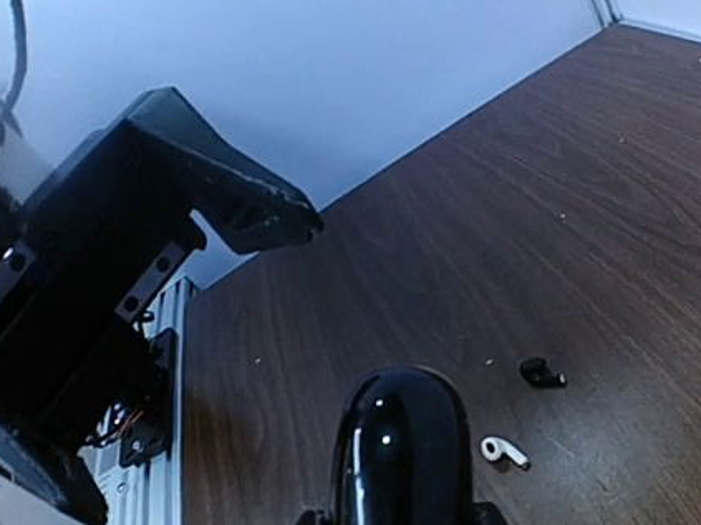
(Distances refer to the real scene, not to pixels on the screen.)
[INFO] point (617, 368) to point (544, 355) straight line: 2.1 inches
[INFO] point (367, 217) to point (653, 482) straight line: 17.1 inches
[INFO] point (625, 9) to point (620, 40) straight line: 4.1 inches
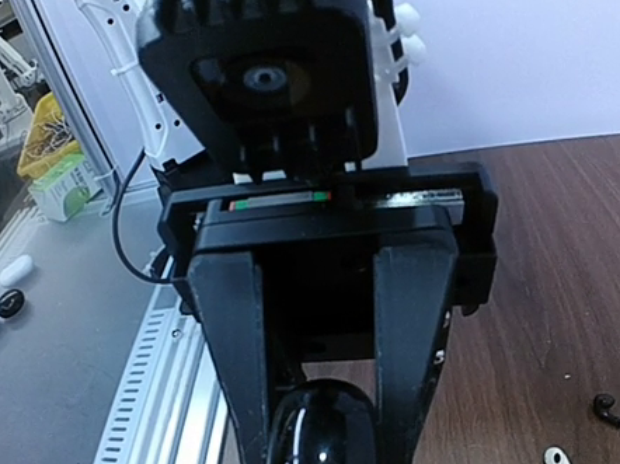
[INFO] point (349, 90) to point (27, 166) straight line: 39.3 inches
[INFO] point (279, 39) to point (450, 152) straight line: 24.4 inches
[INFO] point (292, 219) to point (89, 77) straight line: 25.9 inches
